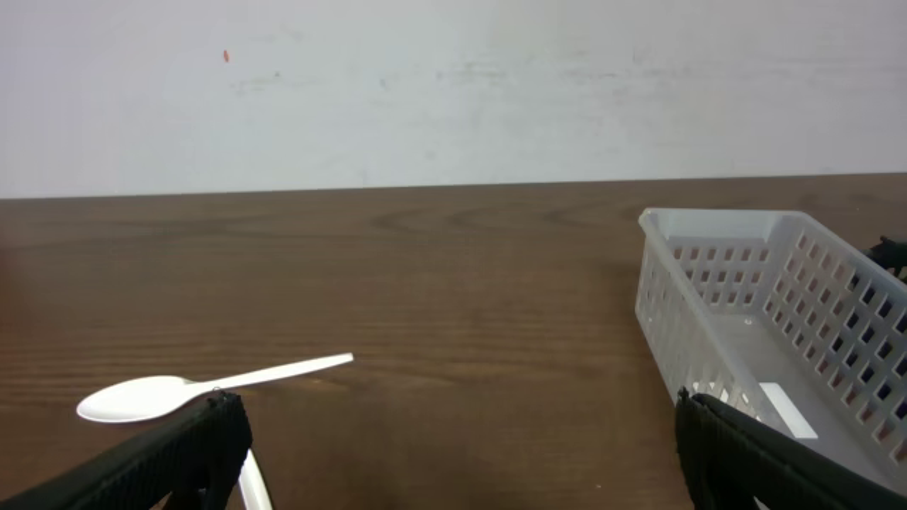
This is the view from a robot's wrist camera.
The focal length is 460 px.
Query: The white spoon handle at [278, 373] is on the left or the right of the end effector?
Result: Left.
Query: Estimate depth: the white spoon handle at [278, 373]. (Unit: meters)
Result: 0.326 m.
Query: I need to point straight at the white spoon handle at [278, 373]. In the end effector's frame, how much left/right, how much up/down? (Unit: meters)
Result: Left 0.128 m and down 0.147 m.
